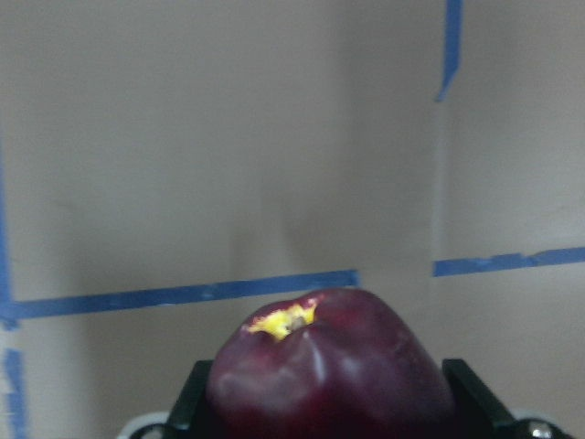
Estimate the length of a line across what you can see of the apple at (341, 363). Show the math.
Actual span ~ 8.1 cm
Endpoints: (213, 363), (434, 363)
Span in pixels = 434 - 213 = 221 px
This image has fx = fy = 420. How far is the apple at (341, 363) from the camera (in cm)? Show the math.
Distance = focal length * actual span / span in pixels = 420 * 8.1 / 221 = 15.4 cm
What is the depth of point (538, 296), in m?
0.273
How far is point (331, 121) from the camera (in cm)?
23.4
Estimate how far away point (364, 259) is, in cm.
25.0
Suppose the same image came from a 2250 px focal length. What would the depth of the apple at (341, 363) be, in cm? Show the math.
Distance = focal length * actual span / span in pixels = 2250 * 8.1 / 221 = 82.5 cm
